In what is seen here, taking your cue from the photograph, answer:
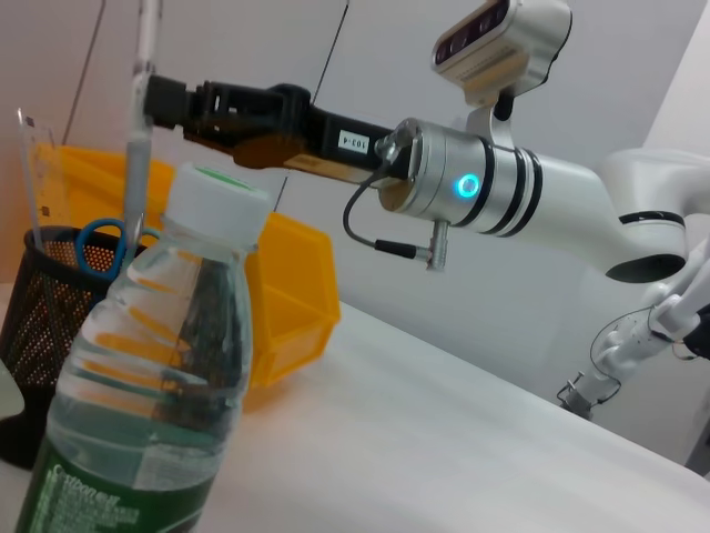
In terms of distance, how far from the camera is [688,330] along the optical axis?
1.811m

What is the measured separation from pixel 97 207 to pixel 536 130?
0.552 meters

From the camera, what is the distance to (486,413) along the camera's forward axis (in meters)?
0.663

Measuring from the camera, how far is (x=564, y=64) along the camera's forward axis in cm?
81.2

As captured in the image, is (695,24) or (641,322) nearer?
(695,24)

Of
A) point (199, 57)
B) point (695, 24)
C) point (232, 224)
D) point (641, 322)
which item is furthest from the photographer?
point (641, 322)

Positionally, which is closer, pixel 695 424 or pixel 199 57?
pixel 199 57

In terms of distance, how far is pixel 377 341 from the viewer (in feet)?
2.490

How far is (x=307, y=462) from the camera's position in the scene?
1.443ft

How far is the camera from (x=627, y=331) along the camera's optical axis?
6.394ft

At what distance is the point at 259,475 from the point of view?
404mm

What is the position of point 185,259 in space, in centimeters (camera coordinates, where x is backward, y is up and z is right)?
(-20.8, 0.3, -5.0)

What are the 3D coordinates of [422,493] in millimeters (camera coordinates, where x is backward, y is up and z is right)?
(-457, -151, 50)

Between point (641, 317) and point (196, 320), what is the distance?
6.320 ft

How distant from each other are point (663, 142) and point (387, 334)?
1.877 metres

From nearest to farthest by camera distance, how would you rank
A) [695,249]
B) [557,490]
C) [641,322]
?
[557,490], [641,322], [695,249]

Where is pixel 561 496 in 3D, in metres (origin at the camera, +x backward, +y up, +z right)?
(-0.539, -0.180, 0.170)

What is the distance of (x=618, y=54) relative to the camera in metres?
0.797

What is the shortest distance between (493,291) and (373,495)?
0.475 meters

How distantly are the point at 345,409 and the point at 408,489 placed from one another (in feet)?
0.339

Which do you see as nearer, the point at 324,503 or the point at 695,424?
the point at 324,503

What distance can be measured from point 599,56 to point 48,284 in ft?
2.300

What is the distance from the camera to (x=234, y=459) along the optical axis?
411mm
